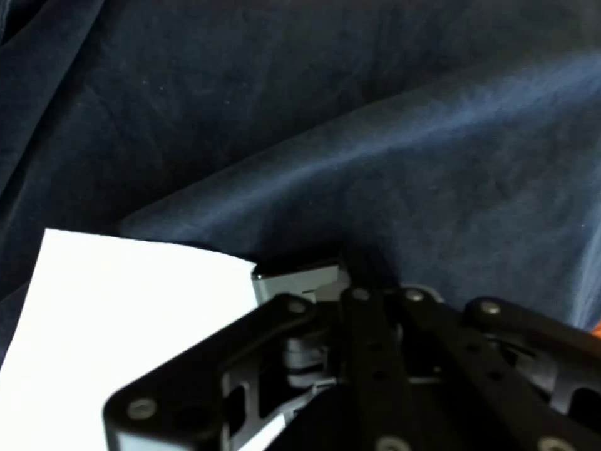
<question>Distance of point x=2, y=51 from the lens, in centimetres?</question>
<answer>19.5 cm</answer>
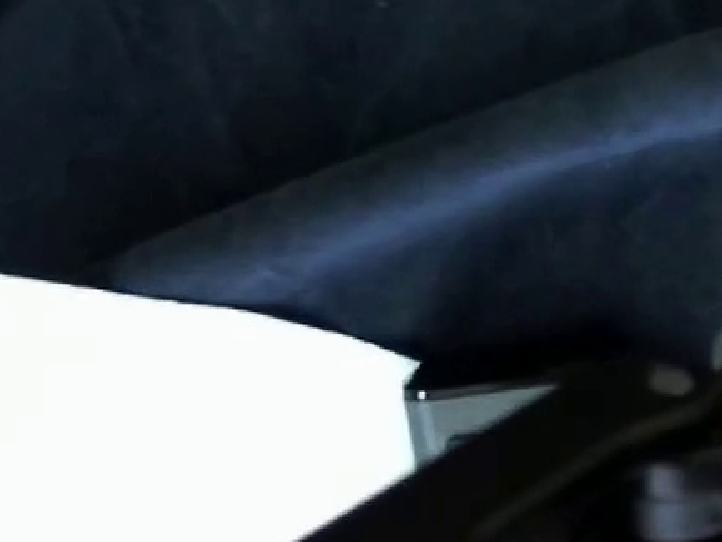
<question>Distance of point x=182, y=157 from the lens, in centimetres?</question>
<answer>27.6 cm</answer>
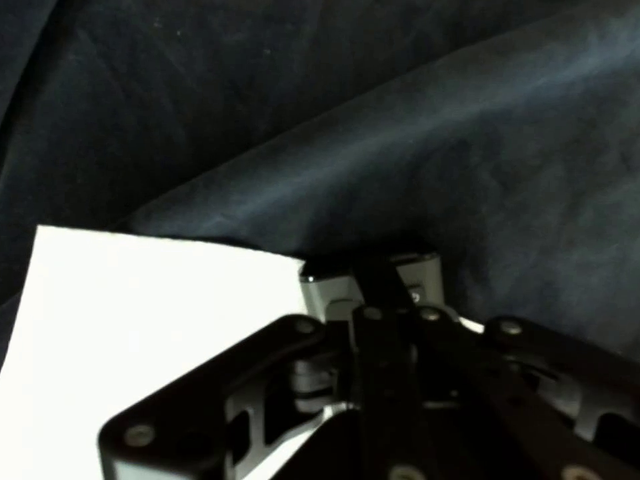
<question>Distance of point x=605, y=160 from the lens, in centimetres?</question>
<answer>20.2 cm</answer>
